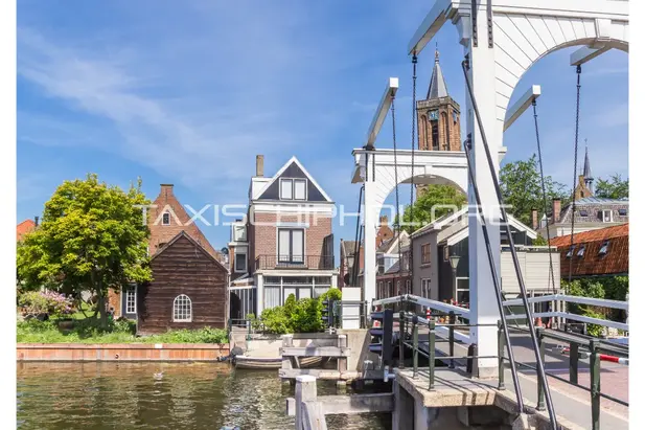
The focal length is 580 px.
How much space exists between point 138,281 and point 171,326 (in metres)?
2.60

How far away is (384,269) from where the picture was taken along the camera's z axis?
3956 cm

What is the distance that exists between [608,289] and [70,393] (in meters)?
19.7

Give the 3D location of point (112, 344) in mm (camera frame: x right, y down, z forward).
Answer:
(-8124, 5012, 22297)

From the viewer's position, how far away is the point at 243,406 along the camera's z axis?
1408 cm

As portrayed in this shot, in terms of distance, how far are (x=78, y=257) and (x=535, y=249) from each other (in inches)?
728

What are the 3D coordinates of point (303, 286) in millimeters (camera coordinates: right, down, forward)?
(-937, 3540, 28719)

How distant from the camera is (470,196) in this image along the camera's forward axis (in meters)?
7.21

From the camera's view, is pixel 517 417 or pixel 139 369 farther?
pixel 139 369

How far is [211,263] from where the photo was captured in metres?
27.4

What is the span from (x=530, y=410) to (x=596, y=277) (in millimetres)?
21470

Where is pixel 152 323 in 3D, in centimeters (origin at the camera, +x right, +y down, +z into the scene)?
(-776, 495, 2628)

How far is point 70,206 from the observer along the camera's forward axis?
24.6 meters

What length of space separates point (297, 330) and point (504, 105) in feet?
47.4

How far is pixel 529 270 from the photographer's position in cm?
2109

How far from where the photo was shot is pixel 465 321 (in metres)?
16.4

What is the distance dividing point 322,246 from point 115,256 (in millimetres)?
10392

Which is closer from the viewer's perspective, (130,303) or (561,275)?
(561,275)

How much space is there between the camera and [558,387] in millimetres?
5887

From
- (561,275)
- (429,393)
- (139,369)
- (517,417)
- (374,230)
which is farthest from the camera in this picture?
(561,275)

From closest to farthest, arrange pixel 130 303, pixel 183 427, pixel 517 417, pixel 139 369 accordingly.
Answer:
pixel 517 417, pixel 183 427, pixel 139 369, pixel 130 303

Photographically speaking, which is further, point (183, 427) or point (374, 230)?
point (374, 230)

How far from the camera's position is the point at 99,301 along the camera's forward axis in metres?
25.5
